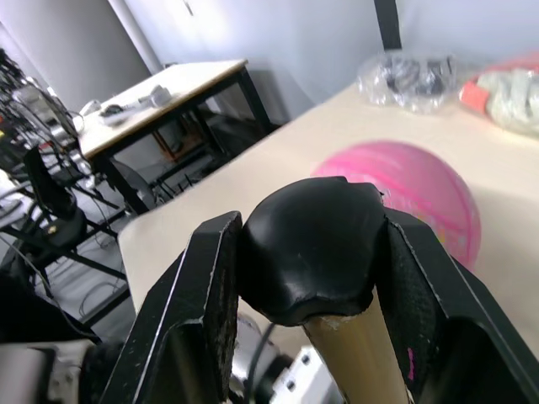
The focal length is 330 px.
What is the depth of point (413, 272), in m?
0.068
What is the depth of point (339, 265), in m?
0.074
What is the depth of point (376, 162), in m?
0.276
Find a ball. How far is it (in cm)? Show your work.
Position in the image: (418, 184)
Edges: (347, 149), (480, 230)
Span in pixels = sqrt((480 - 347)^2 + (230 - 149)^2) = 156 px
Real span: about 12.9 cm
Depth = focal length * real span / span in pixels = 330 * 12.9 / 156 = 27.3 cm
